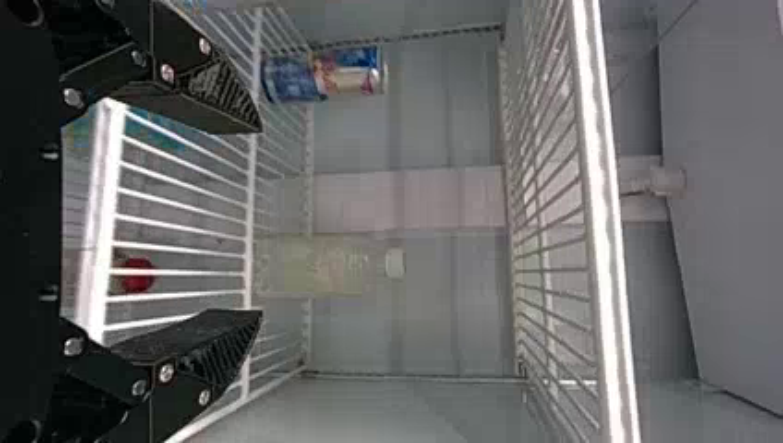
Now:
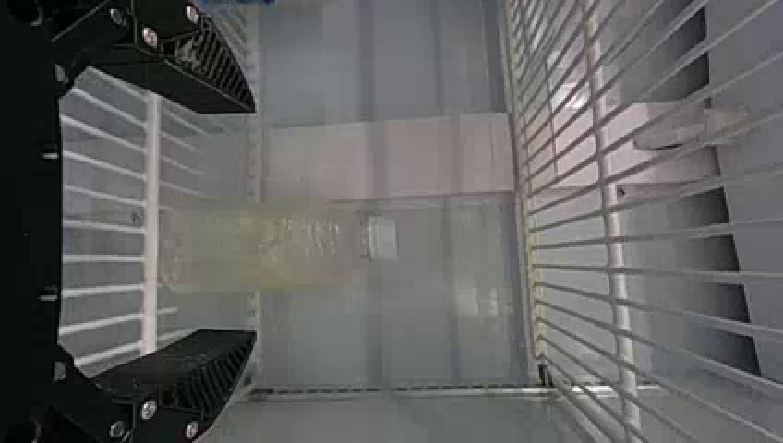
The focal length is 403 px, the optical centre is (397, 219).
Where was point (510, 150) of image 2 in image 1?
[502, 194]
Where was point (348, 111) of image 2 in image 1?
[378, 163]
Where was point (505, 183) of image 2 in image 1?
[498, 220]
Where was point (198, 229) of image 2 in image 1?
[276, 254]
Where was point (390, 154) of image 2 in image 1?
[409, 196]
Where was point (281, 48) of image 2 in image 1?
[330, 114]
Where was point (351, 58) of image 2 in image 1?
[382, 121]
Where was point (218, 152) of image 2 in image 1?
[282, 193]
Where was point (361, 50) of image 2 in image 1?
[389, 115]
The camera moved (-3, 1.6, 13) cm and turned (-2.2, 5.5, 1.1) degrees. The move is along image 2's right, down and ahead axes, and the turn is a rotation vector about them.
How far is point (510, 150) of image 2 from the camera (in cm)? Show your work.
Same point in image 1: (502, 194)
Lens distortion: small
Corrected for the turn = (502, 194) rotated by (2.2, -5.5, -1.1) degrees = (461, 177)
Disparity in x = 461 - 510 = -49 px
Pixels from centre = 461 - 397 = 64 px
Depth = (focal length * move right - pixels from centre * move ahead) / disparity = (403 * (-3) - 64 * 13) / (-49) = (-1209 - 832) / (-49) = -2041 / (-49) = 41.7 cm
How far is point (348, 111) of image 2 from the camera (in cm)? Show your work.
Same point in image 1: (378, 163)
Lens distortion: small
Corrected for the turn = (378, 163) rotated by (2.2, -5.5, -1.1) degrees = (337, 147)
Disparity in y = 147 - 111 = 36 px
Pixels from centre = 147 - 219 = -72 px
Depth = (focal length * move down - pixels from centre * move ahead) / disparity = (403 * 1.6 - (-72) * 13) / 36 = (644.8 - (-936)) / 36 = 1580.8 / 36 = 43.9 cm
